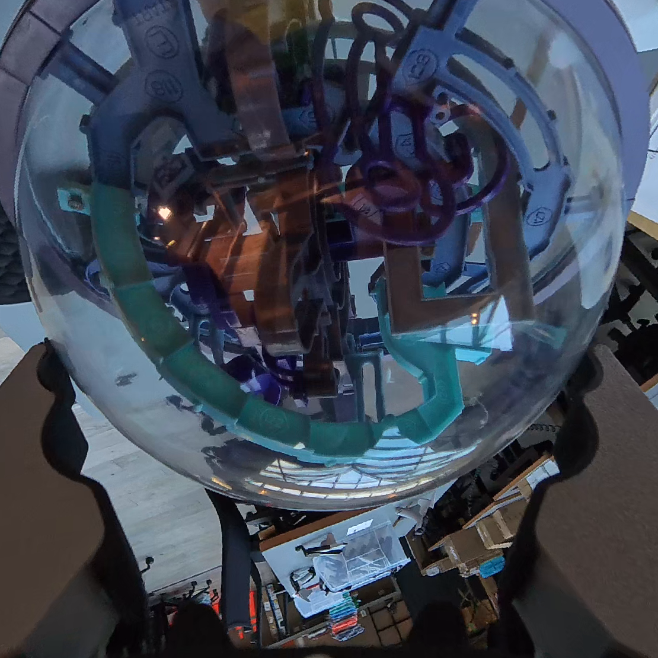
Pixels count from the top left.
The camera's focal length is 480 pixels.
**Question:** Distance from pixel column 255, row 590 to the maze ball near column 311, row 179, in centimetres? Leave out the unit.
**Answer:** 371.9

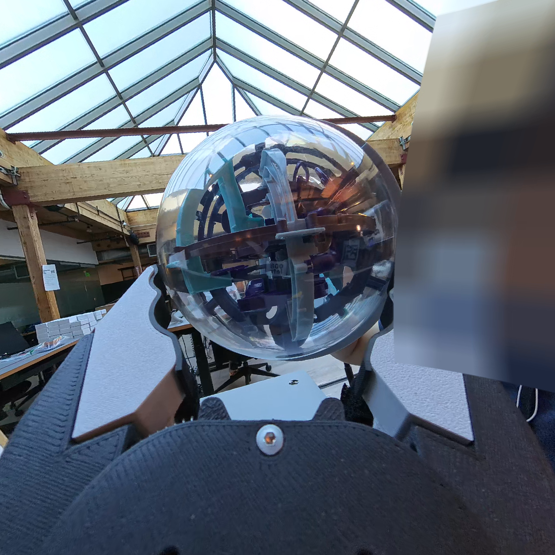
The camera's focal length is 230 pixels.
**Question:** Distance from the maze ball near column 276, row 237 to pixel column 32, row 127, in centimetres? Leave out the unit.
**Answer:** 632.7

